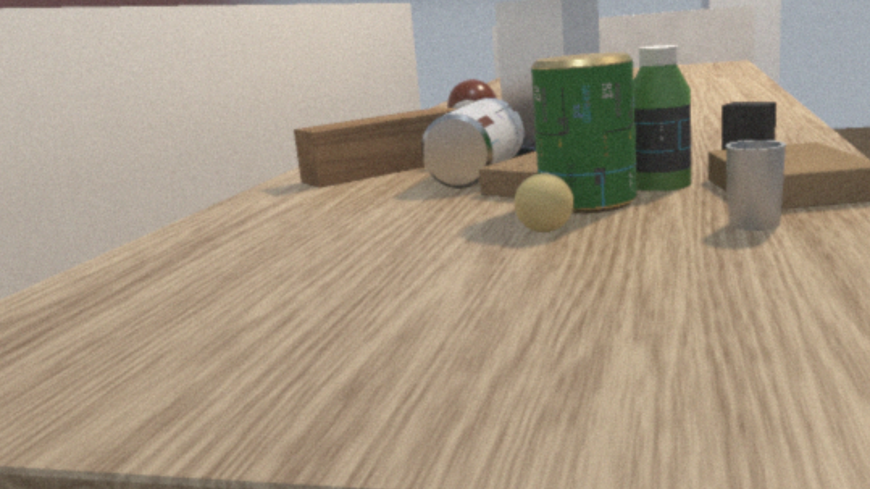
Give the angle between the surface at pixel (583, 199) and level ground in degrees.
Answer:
approx. 90°
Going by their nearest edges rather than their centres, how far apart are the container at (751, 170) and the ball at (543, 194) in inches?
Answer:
approx. 4 inches
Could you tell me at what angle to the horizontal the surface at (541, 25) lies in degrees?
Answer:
approx. 90°
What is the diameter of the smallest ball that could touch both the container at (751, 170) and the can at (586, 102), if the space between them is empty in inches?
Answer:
approx. 3 inches
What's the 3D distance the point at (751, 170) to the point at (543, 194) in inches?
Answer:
approx. 5 inches
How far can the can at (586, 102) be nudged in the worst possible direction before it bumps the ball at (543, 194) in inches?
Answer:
approx. 1 inch
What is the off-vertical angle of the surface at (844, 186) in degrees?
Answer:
approx. 0°
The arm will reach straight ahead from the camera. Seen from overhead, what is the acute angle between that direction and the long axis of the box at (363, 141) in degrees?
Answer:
approx. 59°
